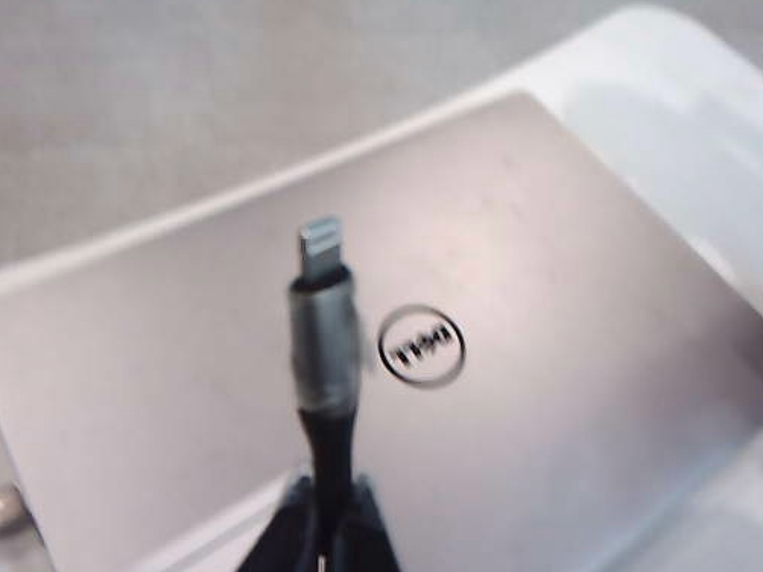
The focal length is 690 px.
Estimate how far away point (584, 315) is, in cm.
33.5
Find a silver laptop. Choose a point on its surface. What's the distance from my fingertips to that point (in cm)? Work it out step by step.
Where the fingertips would meet: pixel (330, 502), depth ≈ 9.5 cm
Silver laptop: pixel (588, 371), depth ≈ 31.7 cm
Ahead = object depth - fingertip depth = 31.7 - 9.5 = 22.2 cm
Right of the fingertips ≈ 9.7 cm
Down from the fingertips ≈ 2.9 cm
Total distance = √(ahead² + right² + down²) = √(22.2² + 9.7² + 2.9²) = 24.4 cm
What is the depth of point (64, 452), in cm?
26.3
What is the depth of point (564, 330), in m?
0.328
